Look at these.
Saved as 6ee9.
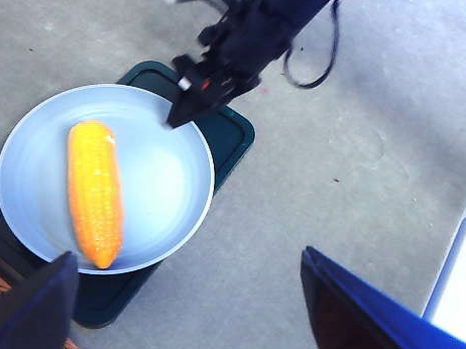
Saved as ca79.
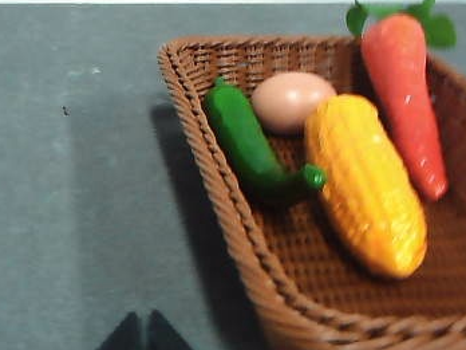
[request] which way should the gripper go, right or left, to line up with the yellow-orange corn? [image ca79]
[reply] right
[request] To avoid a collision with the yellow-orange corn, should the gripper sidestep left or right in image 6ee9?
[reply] right
